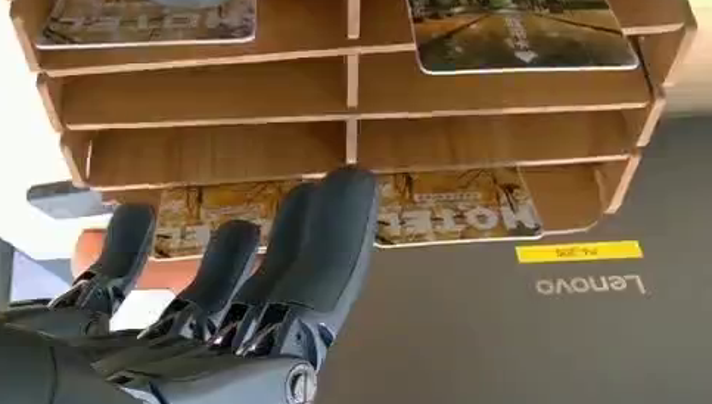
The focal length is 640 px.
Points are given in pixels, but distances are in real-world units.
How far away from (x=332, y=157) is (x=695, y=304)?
0.855 feet

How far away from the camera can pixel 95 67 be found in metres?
0.189

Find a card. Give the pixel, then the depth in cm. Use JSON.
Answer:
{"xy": [447, 207], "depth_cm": 22.4}

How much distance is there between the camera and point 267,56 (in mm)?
195

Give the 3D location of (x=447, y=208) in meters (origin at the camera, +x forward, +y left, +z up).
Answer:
(0.223, -0.030, -0.002)

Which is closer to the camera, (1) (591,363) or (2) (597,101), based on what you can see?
(2) (597,101)

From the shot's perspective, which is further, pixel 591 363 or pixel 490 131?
pixel 591 363

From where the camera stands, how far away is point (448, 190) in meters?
0.230

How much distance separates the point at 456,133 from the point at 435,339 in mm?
166

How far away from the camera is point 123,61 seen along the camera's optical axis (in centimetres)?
19.0

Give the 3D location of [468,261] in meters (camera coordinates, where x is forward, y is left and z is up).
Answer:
(0.400, -0.066, -0.036)

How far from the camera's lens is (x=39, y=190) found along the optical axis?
48.9cm

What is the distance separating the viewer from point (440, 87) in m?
0.219

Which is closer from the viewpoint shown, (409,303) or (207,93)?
(207,93)

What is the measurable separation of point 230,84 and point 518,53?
3.76 inches

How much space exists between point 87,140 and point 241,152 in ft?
0.191

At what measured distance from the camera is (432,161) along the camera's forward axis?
234 mm

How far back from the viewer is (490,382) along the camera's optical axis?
356 millimetres
